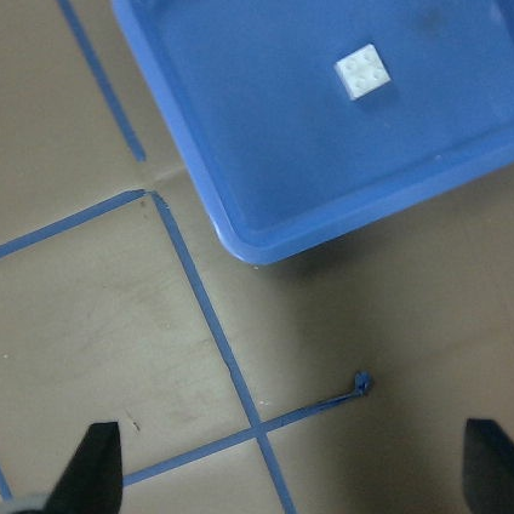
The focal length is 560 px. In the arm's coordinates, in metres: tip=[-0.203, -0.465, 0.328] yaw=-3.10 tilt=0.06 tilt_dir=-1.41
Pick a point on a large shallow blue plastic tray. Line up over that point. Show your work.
Large shallow blue plastic tray: at (239, 22)
Going straight down, the gripper lands at: (272, 271)
Error right in the picture: about -0.023 m
Error up in the picture: about 0.211 m
Picture right, in the arm's axes = (cos(yaw), sin(yaw)) = (cos(-3.10), sin(-3.10)) = (-0.999, -0.042)
Picture up, in the arm's axes = (-sin(yaw), cos(yaw)) = (0.042, -0.999)
Move = error right * picture right + error up * picture up = -0.023 * (-0.999, -0.042) + 0.211 * (0.042, -0.999) = (0.032, -0.210) m
Target = tip + move = (-0.203, -0.465) + (0.032, -0.210) = (-0.171, -0.675) m
Length of the move = sqrt(0.032^2 + (-0.210)^2) = 0.212 m
Lined up already (within 0.02 m)? 0.212 >= 0.02, so no
